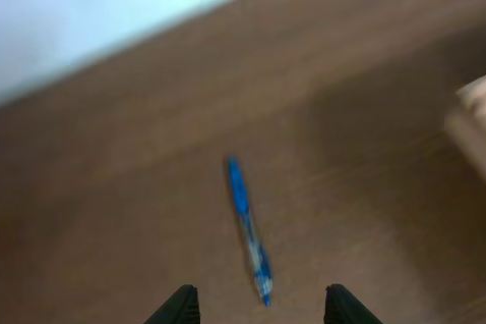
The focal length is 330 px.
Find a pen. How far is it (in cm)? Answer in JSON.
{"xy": [248, 229], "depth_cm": 30.1}
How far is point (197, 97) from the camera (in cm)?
34.1
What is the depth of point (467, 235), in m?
0.281
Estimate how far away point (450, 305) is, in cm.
27.4
